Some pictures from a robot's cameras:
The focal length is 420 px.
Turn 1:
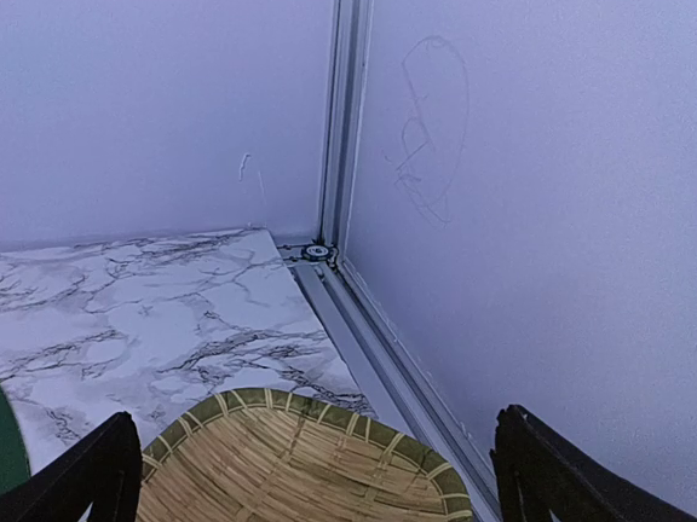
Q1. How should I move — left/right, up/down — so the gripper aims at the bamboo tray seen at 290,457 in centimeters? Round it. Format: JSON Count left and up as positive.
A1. {"left_cm": 2, "up_cm": -12}

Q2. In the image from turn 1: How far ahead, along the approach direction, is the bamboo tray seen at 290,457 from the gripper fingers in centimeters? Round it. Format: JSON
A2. {"answer_cm": 7}

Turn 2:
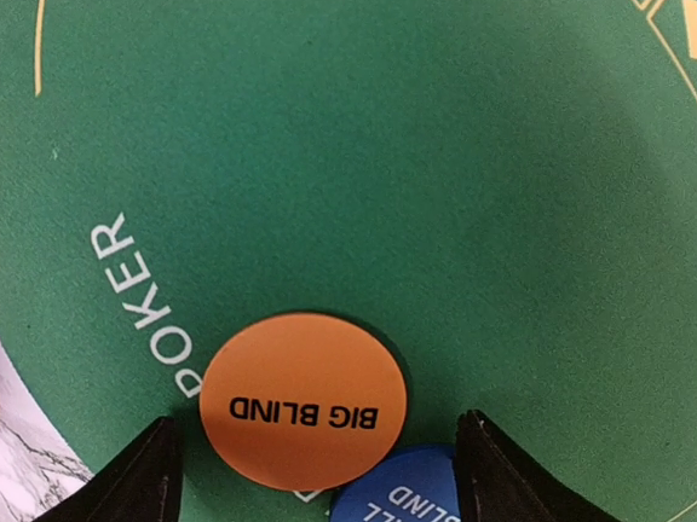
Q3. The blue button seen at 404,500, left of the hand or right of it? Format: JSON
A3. {"answer": "right"}

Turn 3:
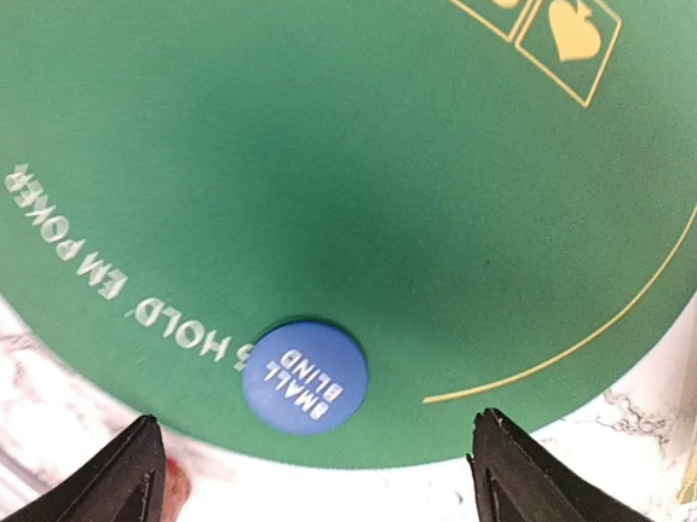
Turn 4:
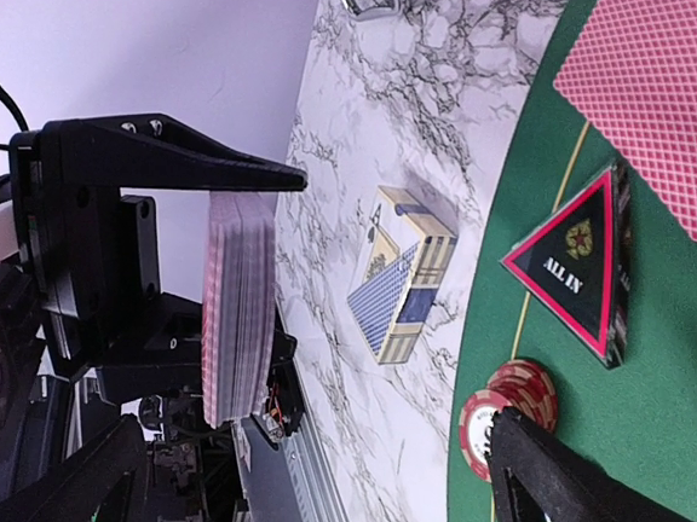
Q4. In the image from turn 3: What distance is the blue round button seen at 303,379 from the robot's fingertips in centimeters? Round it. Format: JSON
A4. {"answer_cm": 6}

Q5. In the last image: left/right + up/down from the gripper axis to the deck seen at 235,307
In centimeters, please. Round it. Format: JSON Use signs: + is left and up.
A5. {"left_cm": 2, "up_cm": 3}

